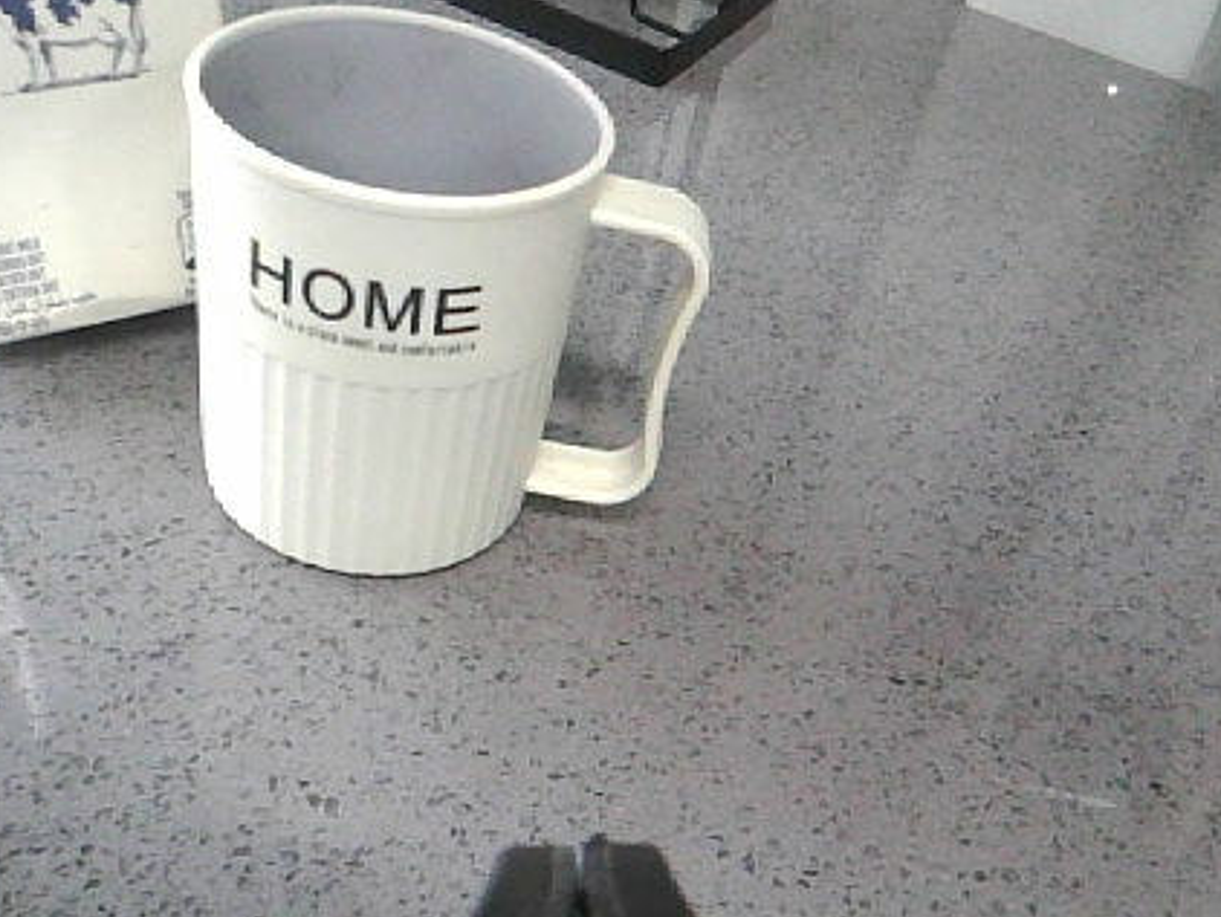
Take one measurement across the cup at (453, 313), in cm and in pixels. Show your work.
Real size ≈ 11.5 cm
Edges: (440, 18), (464, 556)
Apparent size = √((464 − 440)² + (556 − 18)²) = 539 px
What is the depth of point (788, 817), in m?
0.291
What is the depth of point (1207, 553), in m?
0.384
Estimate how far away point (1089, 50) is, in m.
0.638
